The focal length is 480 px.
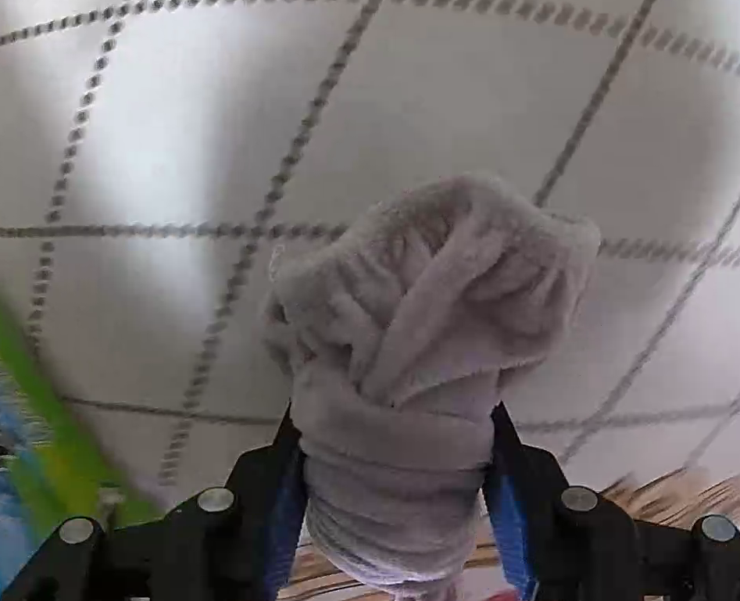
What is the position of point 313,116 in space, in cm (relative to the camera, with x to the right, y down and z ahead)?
(-0.9, -2.8, 7.0)

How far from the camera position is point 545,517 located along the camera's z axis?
0.075 meters

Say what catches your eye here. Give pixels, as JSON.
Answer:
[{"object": "grey rolled fleece cloth", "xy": [429, 314]}]

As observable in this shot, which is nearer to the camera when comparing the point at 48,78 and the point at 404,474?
the point at 48,78

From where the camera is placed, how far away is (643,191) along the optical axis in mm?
73

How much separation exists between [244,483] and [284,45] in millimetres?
80

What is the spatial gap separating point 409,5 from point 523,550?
0.090 meters

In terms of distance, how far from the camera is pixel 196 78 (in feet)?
0.219

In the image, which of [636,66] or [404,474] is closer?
[636,66]

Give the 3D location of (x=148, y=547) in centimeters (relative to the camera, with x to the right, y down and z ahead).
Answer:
(-4.1, 4.6, 7.4)

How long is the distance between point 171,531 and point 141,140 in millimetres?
67

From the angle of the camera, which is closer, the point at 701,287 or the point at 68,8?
the point at 68,8

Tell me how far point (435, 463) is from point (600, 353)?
3.9 cm

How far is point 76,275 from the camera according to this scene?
8.0 cm

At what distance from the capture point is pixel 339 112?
70 mm

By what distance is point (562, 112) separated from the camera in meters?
0.069

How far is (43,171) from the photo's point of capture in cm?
7.1

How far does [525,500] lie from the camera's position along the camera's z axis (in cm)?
7.9
